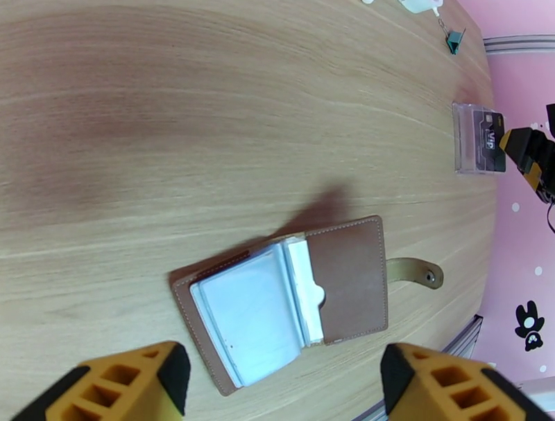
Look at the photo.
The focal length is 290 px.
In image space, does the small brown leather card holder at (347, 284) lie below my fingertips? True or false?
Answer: false
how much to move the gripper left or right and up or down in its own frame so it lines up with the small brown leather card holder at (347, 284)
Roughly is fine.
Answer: right 5 cm, then down 6 cm
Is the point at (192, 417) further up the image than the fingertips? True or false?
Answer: false
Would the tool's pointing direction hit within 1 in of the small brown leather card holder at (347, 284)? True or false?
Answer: false
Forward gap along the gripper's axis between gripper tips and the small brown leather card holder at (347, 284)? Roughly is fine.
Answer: about 11 cm
